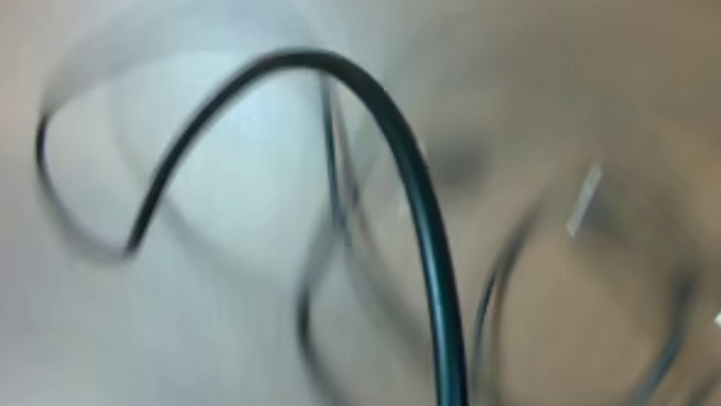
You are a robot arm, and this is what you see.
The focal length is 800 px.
Point 597,101 is how far from the camera?
31.8cm

camera to point 96,299 distance pls
37.6cm

Can you tell how far point 380,138 is from the camera?
34.6cm

Work out how far point 551,228 is from the camera's viewpoint.
31.6cm

What's the 3D distance point 475,314 to point 292,211?
9.3cm

From the camera, how far is point 475,314?
32.0cm

